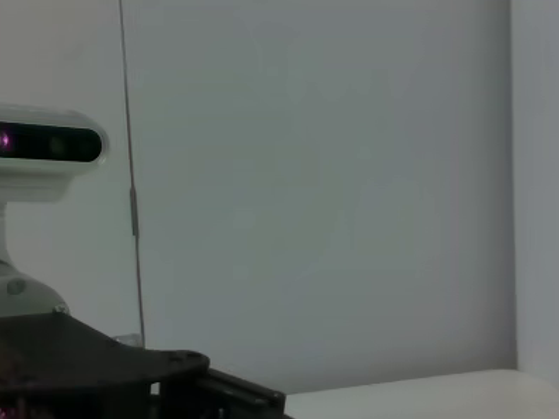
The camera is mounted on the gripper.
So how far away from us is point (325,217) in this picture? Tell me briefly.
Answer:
Point (325,217) has a depth from the camera of 0.829 m.
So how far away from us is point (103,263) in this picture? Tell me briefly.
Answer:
Point (103,263) has a depth from the camera of 0.778 m.
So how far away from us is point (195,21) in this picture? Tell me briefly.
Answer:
Point (195,21) has a depth from the camera of 0.765 m.
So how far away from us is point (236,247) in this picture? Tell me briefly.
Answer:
Point (236,247) has a depth from the camera of 0.809 m.
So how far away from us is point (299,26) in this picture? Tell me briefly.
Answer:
Point (299,26) has a depth from the camera of 0.792 m.
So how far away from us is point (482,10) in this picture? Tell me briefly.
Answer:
Point (482,10) has a depth from the camera of 0.839 m.
